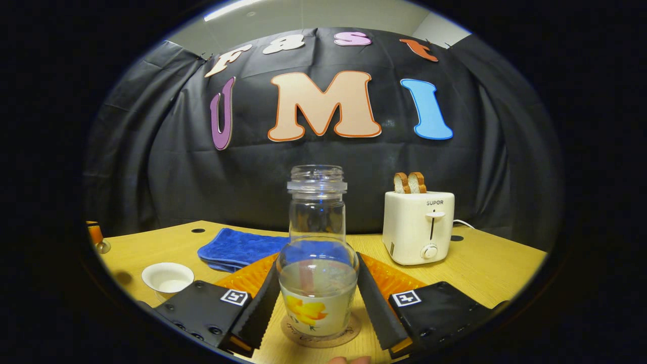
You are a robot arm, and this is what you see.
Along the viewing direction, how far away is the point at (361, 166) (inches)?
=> 18.2
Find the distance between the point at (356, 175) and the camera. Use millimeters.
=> 471
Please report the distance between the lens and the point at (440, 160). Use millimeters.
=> 422
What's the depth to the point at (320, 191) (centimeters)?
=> 9.8
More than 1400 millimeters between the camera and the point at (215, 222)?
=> No
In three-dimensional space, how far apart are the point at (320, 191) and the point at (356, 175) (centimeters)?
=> 39.2
